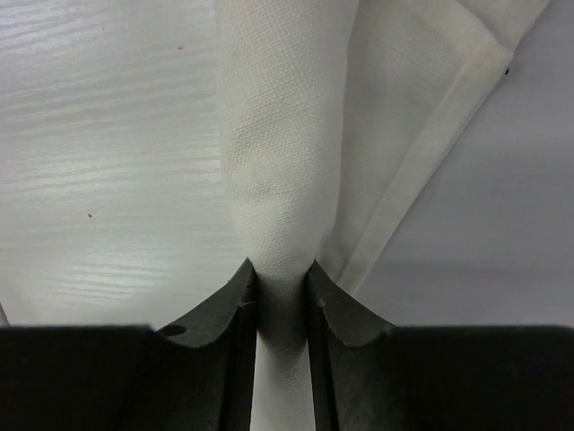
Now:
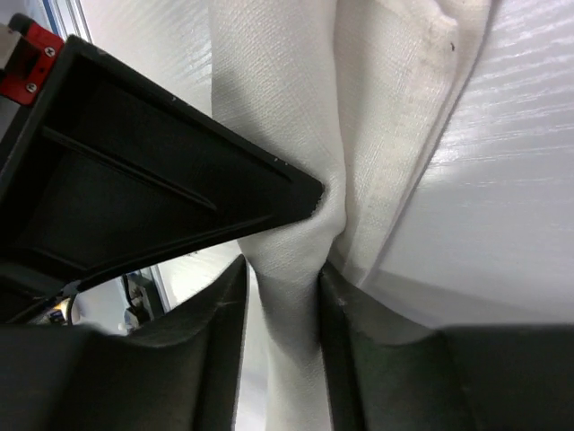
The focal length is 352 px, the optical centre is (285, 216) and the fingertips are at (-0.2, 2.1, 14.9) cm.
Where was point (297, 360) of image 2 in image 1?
[283, 361]
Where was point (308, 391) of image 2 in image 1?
[291, 393]
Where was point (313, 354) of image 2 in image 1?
[298, 355]
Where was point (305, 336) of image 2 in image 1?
[292, 337]
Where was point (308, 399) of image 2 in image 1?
[292, 400]
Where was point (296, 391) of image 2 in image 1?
[280, 391]
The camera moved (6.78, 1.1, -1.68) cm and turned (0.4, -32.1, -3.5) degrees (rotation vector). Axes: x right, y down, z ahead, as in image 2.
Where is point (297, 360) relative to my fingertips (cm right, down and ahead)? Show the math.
In image 1: (283, 361)
Lens distortion: small
Corrected for the turn = (283, 361) rotated by (-0.4, 32.1, 3.5) degrees = (492, 395)
Disparity in x = 492 - 297 = 195 px
Pixels from centre = 492 - 285 = 207 px
Depth = (focal length * move right - pixels from centre * move ahead) / disparity = (352 * 6.78 - 207 * (-1.68)) / 195 = (2386.56 - (-347.76)) / 195 = 2734.32 / 195 = 14.0 cm
Right of the camera = (x - centre x) * depth / focal length = (297 - 285) * 14.0 / 352 = 0.5 cm
Down from the camera = (y - centre y) * depth / focal length = (360 - 216) * 14.0 / 352 = 5.7 cm
Offset = (right, down, depth) - fingertips = (0.5, 5.7, 14.0) - (-0.2, 2.1, 14.9) = (0.7, 3.6, -0.9) cm
Is that point where the fingertips would close? no
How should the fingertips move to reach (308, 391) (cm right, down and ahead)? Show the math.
In image 1: (291, 393)
Lens distortion: small
Corrected for the turn = (291, 393) rotated by (-0.4, 32.1, 3.5) degrees = (500, 436)
Disparity in x = 500 - 308 = 192 px
Pixels from centre = 500 - 285 = 215 px
Depth = (focal length * move right - pixels from centre * move ahead) / disparity = (352 * 6.78 - 215 * (-1.68)) / 192 = (2386.56 - (-361.2)) / 192 = 2747.76 / 192 = 14.3 cm
Right of the camera = (x - centre x) * depth / focal length = (308 - 285) * 14.3 / 352 = 0.9 cm
Down from the camera = (y - centre y) * depth / focal length = (391 - 216) * 14.3 / 352 = 7.1 cm
Offset = (right, down, depth) - fingertips = (0.9, 7.1, 14.3) - (-0.2, 2.1, 14.9) = (1.1, 5.0, -0.6) cm
Is that point where the fingertips would close? no
